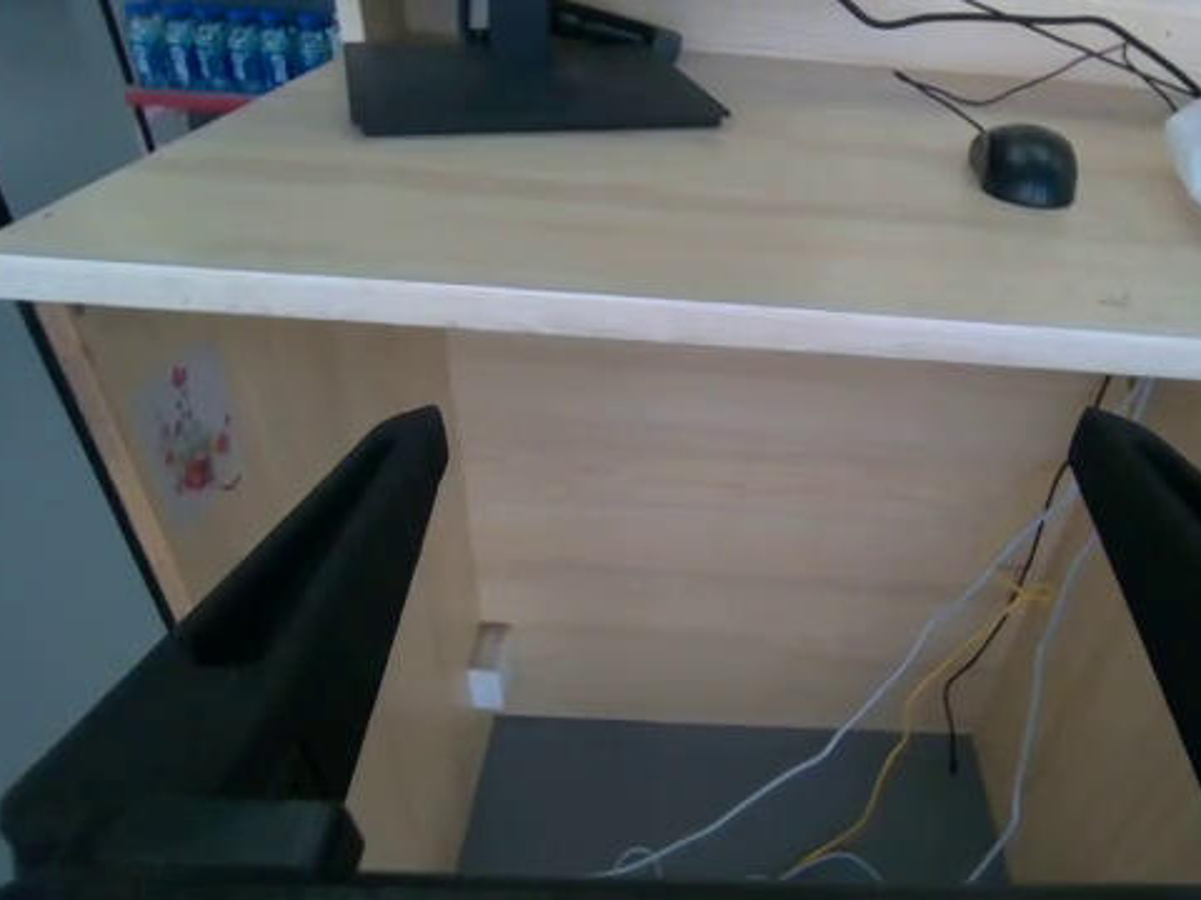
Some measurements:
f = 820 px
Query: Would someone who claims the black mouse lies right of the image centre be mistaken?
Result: no
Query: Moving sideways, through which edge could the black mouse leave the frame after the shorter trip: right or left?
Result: right
